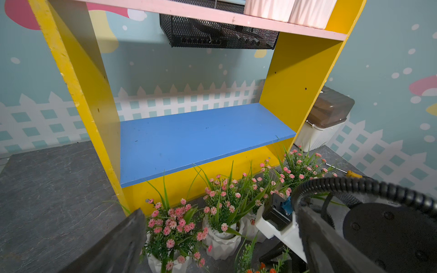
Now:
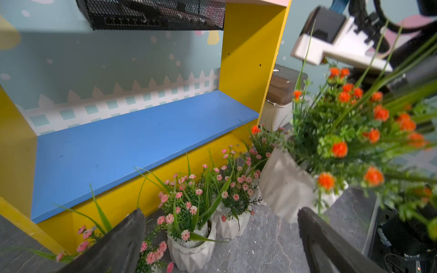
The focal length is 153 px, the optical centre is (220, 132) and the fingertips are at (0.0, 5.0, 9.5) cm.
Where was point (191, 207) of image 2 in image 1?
[230, 206]
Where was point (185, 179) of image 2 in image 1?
[228, 182]
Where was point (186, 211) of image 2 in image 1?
[225, 208]
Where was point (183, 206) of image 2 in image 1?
[224, 204]
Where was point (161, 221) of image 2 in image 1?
[207, 210]
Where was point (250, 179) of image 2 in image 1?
[282, 195]
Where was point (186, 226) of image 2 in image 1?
[224, 220]
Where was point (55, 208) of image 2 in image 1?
[134, 181]
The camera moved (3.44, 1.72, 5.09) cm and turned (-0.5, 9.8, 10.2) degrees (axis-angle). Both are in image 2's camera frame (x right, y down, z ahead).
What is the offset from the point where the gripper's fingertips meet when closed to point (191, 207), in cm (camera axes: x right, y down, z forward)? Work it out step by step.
Match in image 1: (230, 206)
Lens distortion: small
Corrected for the turn = (230, 206) rotated by (0.5, -9.8, -10.2) degrees = (217, 203)
Disparity in x = 217 - 191 = 26 px
Pixels from centre = 217 - 220 = -3 px
Depth = (focal length * move right - pixels from centre * move ahead) / disparity = (153 * 3.44 - (-3) * 5.09) / 26 = (526.32 - (-15.27)) / 26 = 541.59 / 26 = 20.8 cm
Right of the camera: about -4.0 cm
Down from the camera: about 9.6 cm
Offset = (right, down, depth) - fingertips = (-4.0, 9.6, 20.8) - (0.0, 5.0, 9.5) = (-4.0, 4.6, 11.3) cm
Between the fingers? no
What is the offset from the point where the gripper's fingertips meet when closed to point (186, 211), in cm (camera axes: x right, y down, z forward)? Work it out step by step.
Match in image 1: (225, 208)
Lens distortion: small
Corrected for the turn = (225, 208) rotated by (0.5, -9.8, -10.2) degrees = (212, 207)
Disparity in x = 212 - 186 = 26 px
Pixels from centre = 212 - 220 = -8 px
Depth = (focal length * move right - pixels from centre * move ahead) / disparity = (153 * 3.44 - (-8) * 5.09) / 26 = (526.32 - (-40.72)) / 26 = 567.04 / 26 = 21.8 cm
Right of the camera: about -4.9 cm
Down from the camera: about 10.7 cm
Offset = (right, down, depth) - fingertips = (-4.9, 10.7, 21.8) - (0.0, 5.0, 9.5) = (-4.9, 5.7, 12.3) cm
Between the fingers? no
